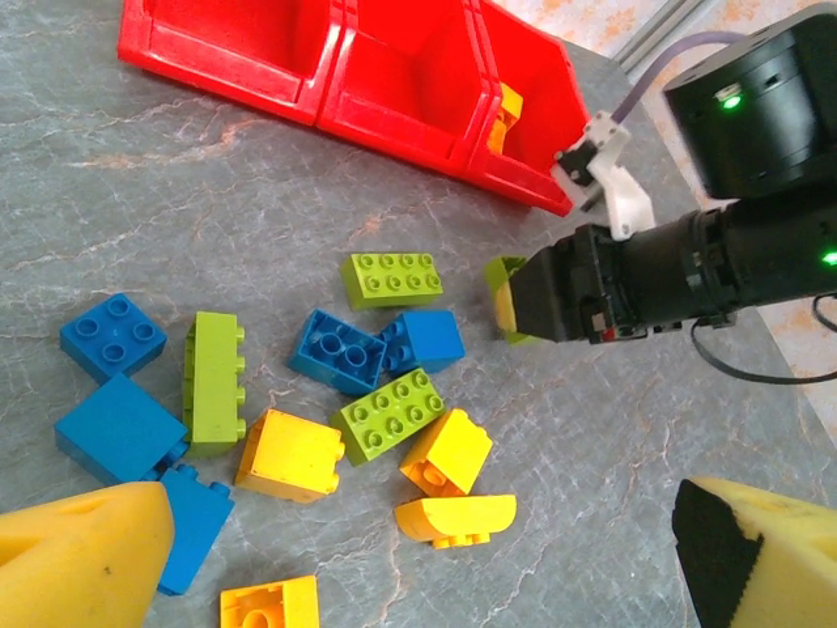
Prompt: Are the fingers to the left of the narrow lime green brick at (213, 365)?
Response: no

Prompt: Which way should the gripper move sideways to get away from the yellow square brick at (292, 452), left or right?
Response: right

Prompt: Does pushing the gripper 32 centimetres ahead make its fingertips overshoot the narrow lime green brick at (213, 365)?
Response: yes

